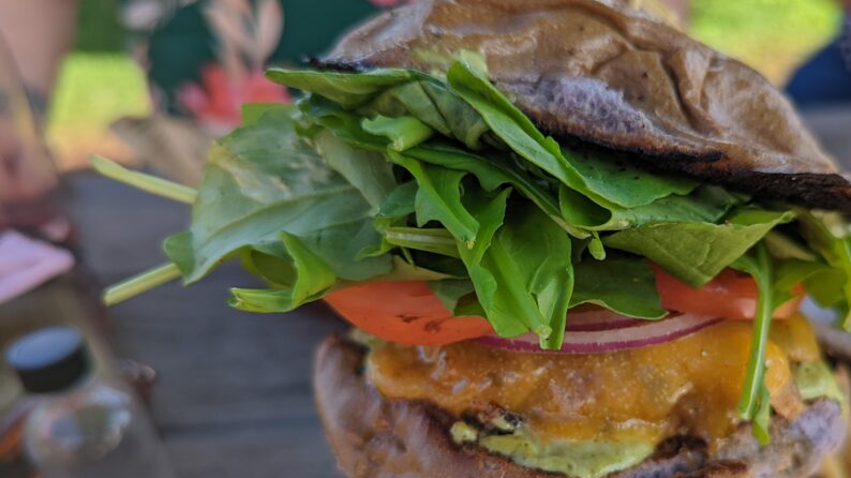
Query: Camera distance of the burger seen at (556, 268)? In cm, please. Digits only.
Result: 20.3
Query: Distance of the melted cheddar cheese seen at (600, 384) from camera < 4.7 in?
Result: no
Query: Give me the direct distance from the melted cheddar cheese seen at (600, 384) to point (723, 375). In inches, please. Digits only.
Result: 1.0
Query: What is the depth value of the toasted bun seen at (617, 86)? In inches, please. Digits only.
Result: 8.1
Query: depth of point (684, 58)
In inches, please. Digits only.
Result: 8.3
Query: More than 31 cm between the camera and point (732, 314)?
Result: no
